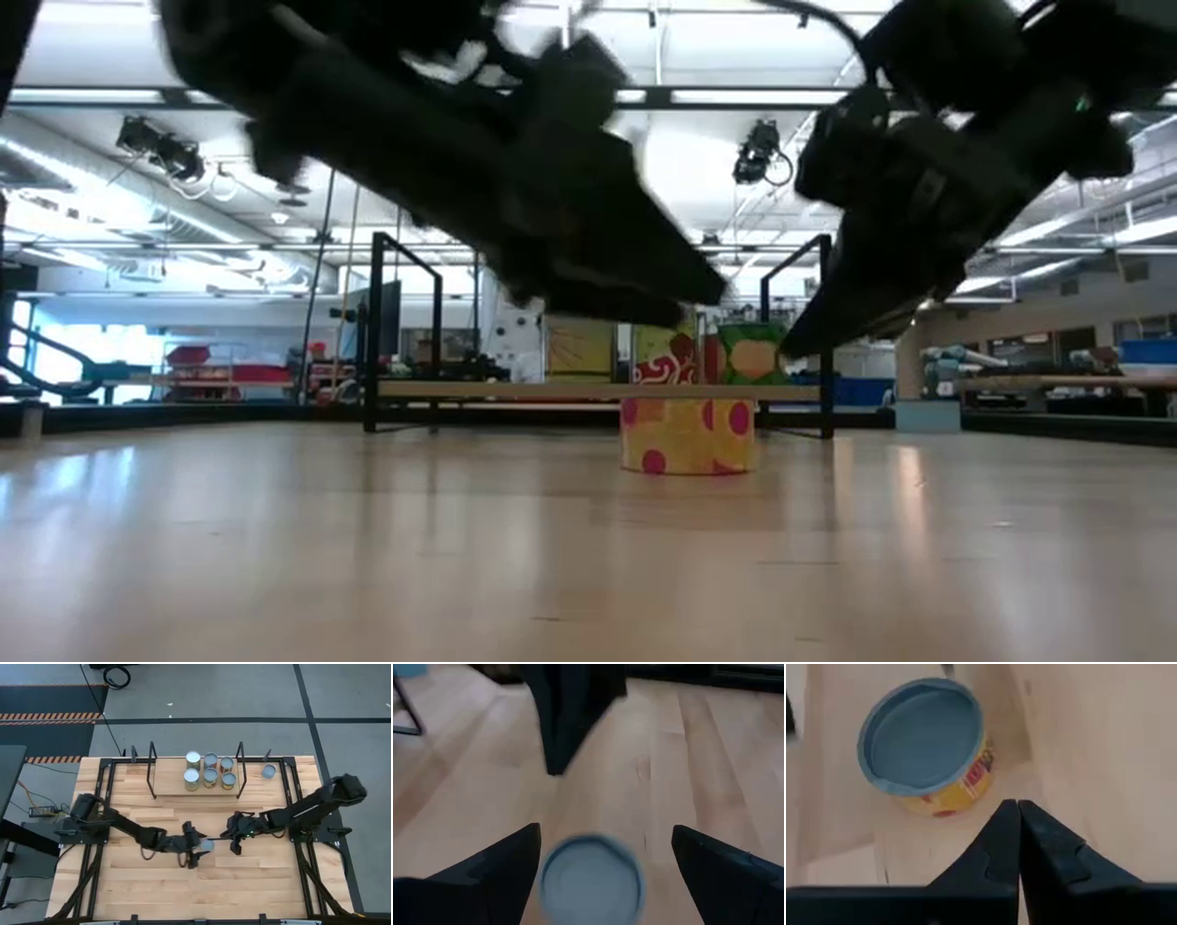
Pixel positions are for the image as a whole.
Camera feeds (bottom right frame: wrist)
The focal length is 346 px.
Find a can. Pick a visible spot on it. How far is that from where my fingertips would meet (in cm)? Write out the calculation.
Where the fingertips would meet: at (1020, 812), depth ≈ 10.9 cm
Can: at (924, 741), depth ≈ 16.2 cm
Forward = object depth - fingertip depth = 16.2 - 10.9 = 5.3 cm
Right of the fingertips ≈ -4.0 cm
Down from the fingertips ≈ -2.4 cm
Straight-line distance = √(forward² + right² + down²) = √(5.3² + (-4.0)² + (-2.4)²) = 7.1 cm
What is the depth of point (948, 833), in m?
0.175
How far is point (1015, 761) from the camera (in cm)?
18.5
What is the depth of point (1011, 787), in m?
0.179
